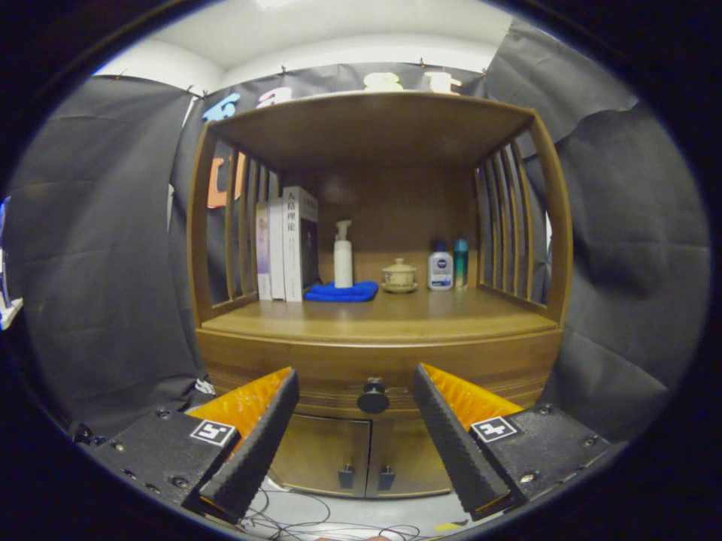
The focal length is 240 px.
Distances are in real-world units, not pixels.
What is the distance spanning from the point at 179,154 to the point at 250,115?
3.260ft

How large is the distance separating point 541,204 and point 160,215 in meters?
1.663

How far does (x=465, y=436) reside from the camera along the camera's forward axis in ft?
0.213

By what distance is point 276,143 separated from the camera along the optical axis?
40.8cm

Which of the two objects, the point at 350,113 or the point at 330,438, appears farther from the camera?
the point at 350,113

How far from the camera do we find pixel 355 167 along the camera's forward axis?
1.929ft

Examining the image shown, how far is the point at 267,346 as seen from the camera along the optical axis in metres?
0.279

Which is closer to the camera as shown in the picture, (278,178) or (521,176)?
(521,176)

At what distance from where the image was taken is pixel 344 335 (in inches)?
11.55

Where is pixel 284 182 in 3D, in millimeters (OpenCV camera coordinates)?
(-212, -282, 614)

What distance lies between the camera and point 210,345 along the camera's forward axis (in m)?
0.286

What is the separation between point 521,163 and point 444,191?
0.873ft

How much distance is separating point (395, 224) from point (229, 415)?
586 millimetres

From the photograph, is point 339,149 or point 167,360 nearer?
point 339,149

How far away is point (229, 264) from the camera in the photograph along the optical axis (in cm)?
39.4

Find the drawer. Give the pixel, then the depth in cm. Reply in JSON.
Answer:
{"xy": [379, 368], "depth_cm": 26.9}

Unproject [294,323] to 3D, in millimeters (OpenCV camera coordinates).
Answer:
(-98, 90, 340)

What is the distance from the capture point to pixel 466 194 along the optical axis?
575mm
